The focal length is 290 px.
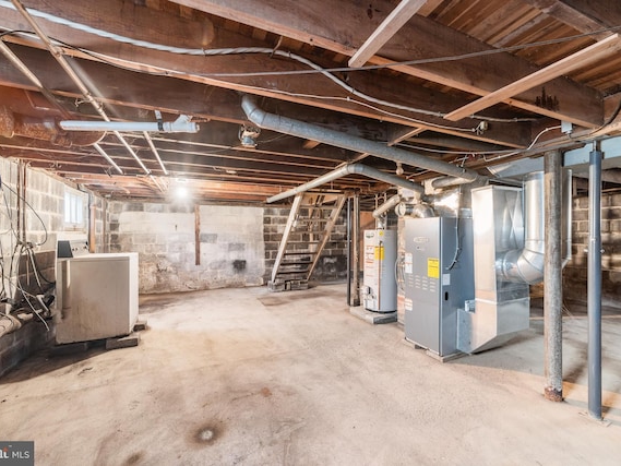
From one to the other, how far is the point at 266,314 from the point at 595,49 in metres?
4.20

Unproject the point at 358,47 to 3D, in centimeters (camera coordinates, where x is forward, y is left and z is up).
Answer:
(118, -20, 76)

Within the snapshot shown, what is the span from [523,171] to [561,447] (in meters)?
2.10

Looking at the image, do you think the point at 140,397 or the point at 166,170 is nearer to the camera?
the point at 140,397

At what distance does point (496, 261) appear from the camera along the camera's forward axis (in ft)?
8.98

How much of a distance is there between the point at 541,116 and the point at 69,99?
337 centimetres

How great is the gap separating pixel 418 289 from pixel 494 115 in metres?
1.82

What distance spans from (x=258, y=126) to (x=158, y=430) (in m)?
2.08

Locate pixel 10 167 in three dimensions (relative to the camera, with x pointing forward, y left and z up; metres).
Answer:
(2.75, 2.90, 0.63)

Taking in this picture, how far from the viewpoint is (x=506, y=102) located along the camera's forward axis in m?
1.64

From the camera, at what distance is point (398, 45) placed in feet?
4.07

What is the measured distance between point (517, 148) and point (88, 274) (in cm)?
426

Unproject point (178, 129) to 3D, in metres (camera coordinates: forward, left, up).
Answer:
(1.88, 0.87, 0.68)

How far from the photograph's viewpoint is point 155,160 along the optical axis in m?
3.05

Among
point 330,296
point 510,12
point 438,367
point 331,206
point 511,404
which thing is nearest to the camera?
point 510,12

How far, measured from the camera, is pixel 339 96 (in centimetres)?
162

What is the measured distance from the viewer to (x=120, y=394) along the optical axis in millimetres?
2231

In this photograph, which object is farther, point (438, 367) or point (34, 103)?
point (438, 367)

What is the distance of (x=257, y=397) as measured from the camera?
2197 millimetres

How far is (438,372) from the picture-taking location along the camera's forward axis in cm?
263

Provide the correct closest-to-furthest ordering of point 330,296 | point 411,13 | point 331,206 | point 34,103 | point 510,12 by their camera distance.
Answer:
point 411,13
point 510,12
point 34,103
point 330,296
point 331,206

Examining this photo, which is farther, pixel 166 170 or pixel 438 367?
pixel 166 170

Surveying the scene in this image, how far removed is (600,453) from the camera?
1.68 metres
